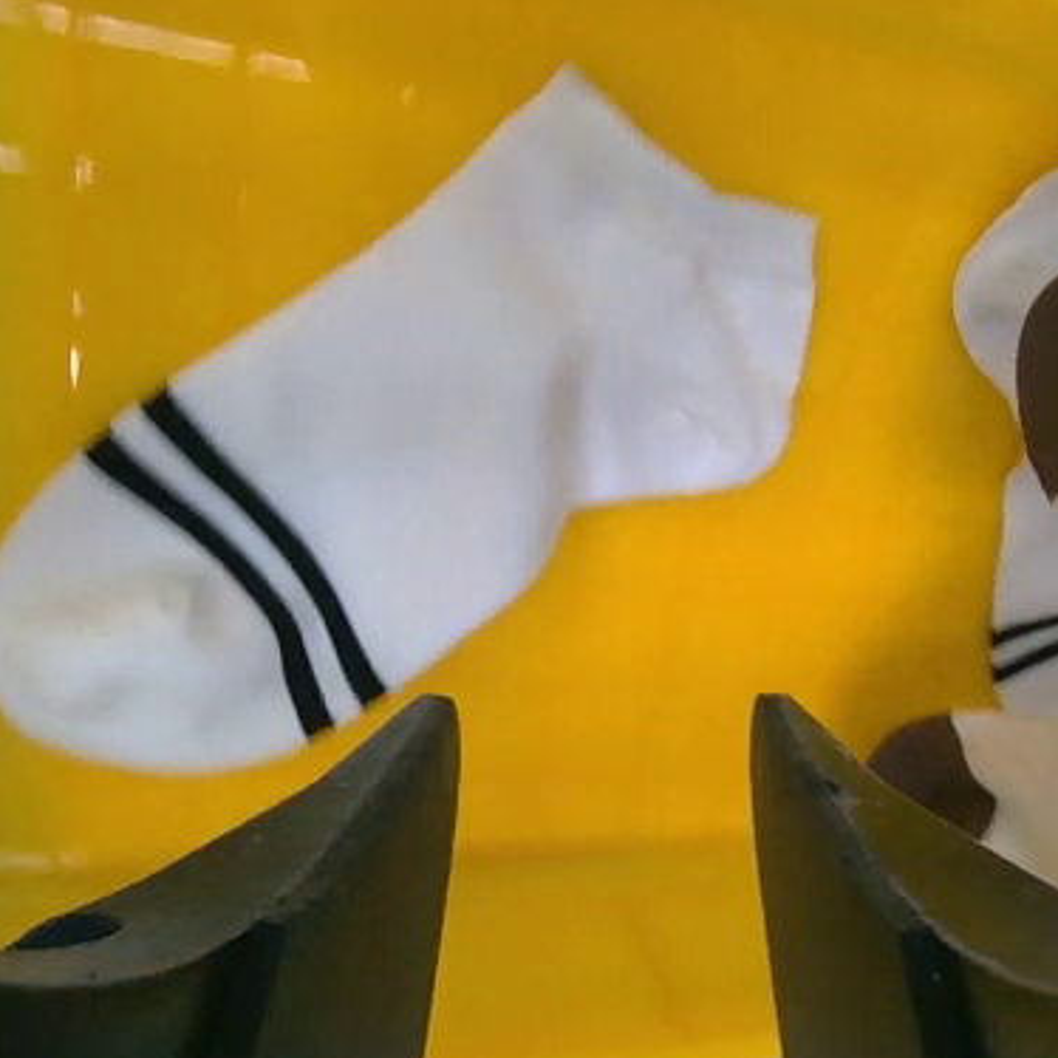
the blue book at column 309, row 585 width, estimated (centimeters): no blue book in this image
yellow tray (x, y): column 858, row 106
white sock (x, y): column 405, row 445
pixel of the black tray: no black tray in view
